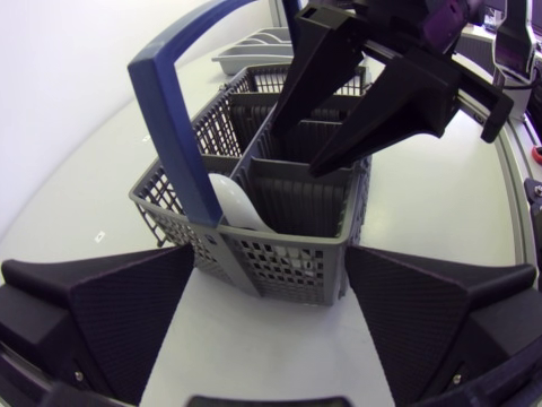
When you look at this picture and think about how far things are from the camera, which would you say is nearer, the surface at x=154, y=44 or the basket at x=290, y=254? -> The surface at x=154, y=44 is in front.
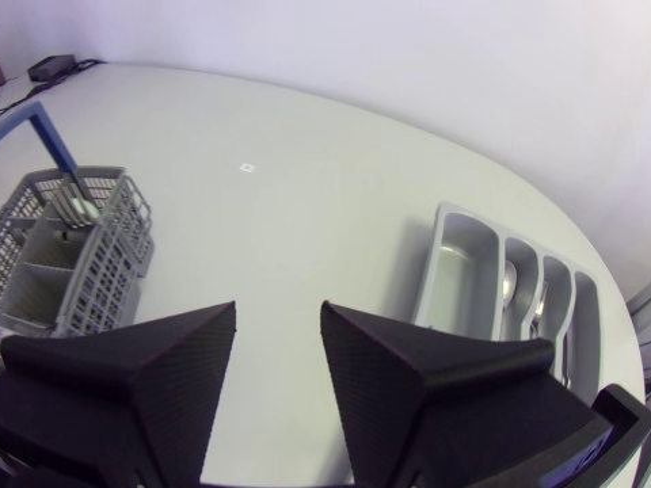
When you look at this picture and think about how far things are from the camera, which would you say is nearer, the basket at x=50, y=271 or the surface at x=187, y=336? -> The surface at x=187, y=336 is in front.
